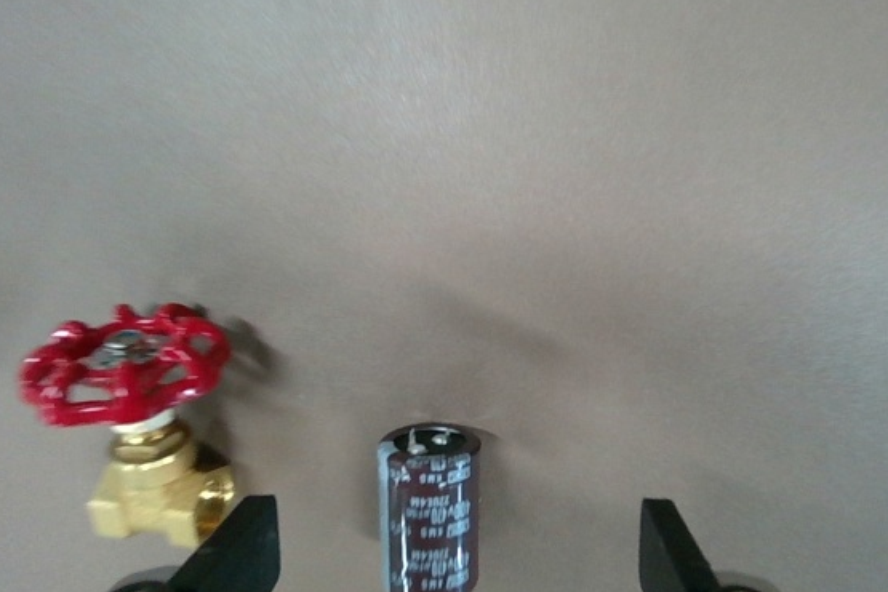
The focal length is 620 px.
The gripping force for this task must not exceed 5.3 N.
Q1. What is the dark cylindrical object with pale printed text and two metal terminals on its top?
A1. An electrolytic capacitor.

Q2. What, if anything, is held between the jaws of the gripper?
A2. The gripper is not holding anything between its jaws.

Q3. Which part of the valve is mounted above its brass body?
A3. The red handwheel.

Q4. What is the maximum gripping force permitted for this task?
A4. 5.3 N.

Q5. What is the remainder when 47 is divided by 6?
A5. The remainder is 5.

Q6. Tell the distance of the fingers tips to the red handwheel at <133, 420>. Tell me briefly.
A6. My estimate: 9.0 centimetres.

